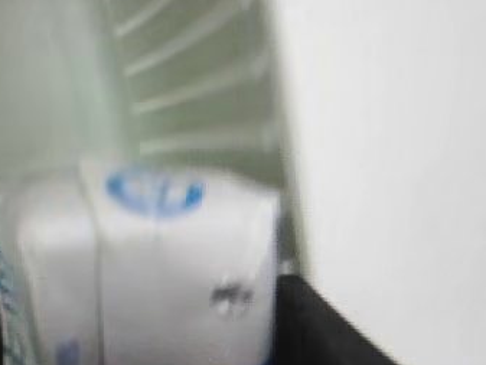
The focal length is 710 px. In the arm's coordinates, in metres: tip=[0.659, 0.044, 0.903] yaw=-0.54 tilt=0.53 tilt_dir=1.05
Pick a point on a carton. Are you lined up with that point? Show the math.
Carton: pixel (133, 349)
Spot straight below the gripper: (136, 340)
Offset right in the picture ≈ 0.000 m
Offset up in the picture ≈ 0.001 m
Picture right, in the arm's axes = (cos(yaw), sin(yaw)) = (cos(-0.54), sin(-0.54)) = (0.858, -0.514)
Picture up, in the arm's axes = (-sin(yaw), cos(yaw)) = (0.514, 0.858)
Move = offset right · picture right + offset up · picture up = 0.000 · (0.858, -0.514) + 0.001 · (0.514, 0.858) = (0.001, 0.001) m
New position = tip + move = (0.659, 0.044) + (0.001, 0.001) = (0.660, 0.045) m
Distance to move = √(0.001² + 0.001²) = 0.001 m
Lined up (within 0.02 m)? 0.001 < 0.02, so yes
